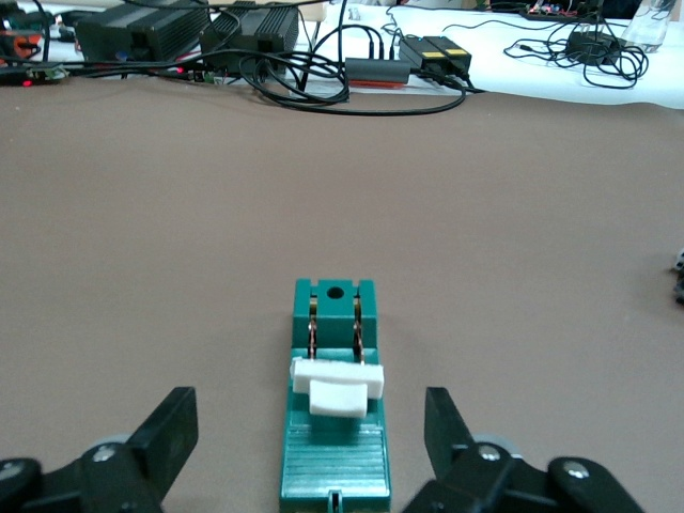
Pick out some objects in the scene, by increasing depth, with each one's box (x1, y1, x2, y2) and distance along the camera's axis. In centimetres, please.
- green knife switch: [280, 279, 391, 513], 16.6 cm
- black power supply: [200, 1, 298, 74], 60.3 cm
- black power supply: [76, 0, 208, 61], 60.7 cm
- black power supply: [399, 36, 471, 79], 65.2 cm
- clear plastic bottle: [622, 0, 675, 52], 84.4 cm

